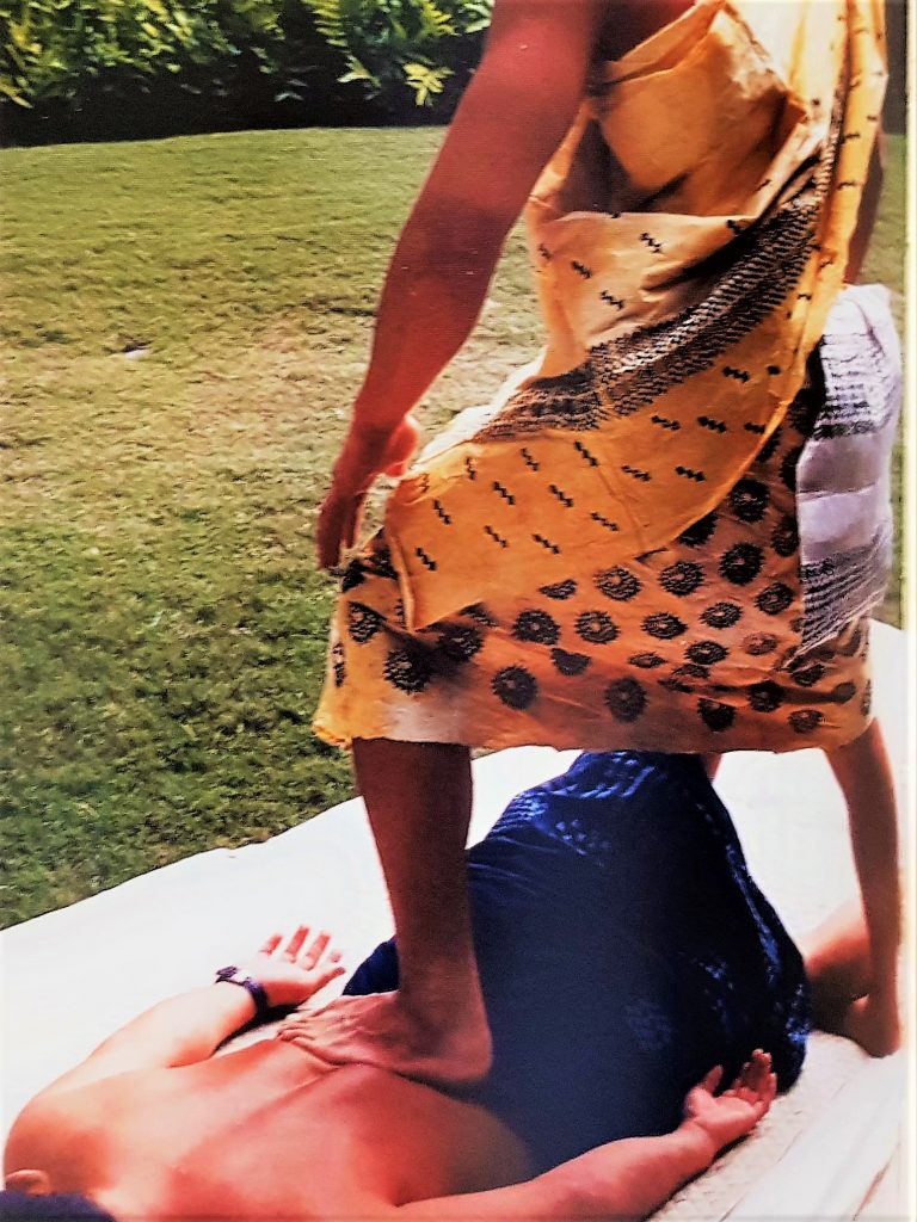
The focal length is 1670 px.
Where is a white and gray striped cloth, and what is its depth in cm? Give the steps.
Position in the image: (850, 466)
Edges: (828, 640), (867, 285)
Size in pixels = √((867 - 828)² + (640 - 285)²) = 357 px
Actual size ≈ 44.0 cm
Distance from the camera = focal length × actual size / size in pixels = 1670 × 44.0 / 357 = 205.8 cm
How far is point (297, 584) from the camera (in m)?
2.078
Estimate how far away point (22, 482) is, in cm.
206.3
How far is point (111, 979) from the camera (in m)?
2.098
